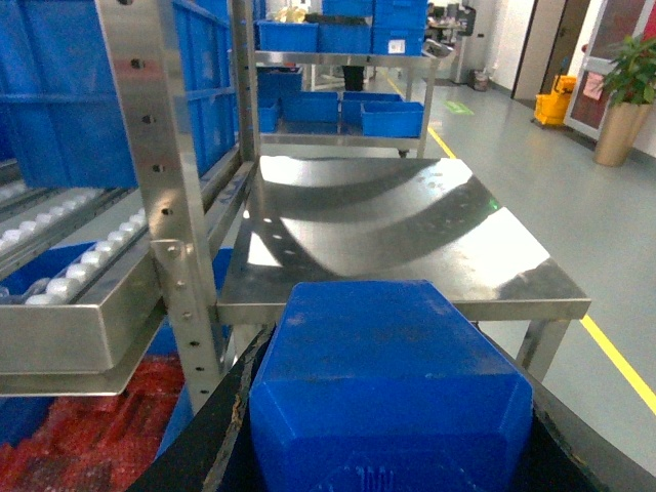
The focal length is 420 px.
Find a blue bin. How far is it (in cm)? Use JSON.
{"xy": [381, 394], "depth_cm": 6.3}
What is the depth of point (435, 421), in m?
0.063
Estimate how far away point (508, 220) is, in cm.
81.7
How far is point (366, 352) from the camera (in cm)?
7.2
